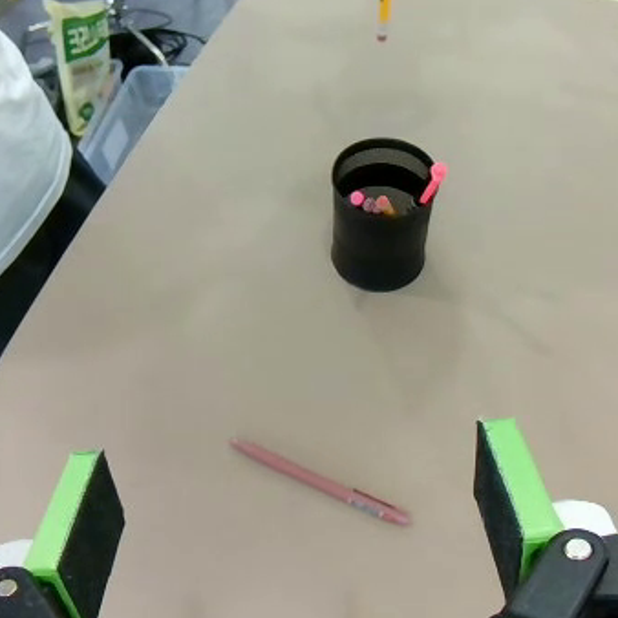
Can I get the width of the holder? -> 2.9 inches
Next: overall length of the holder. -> 4.9 inches
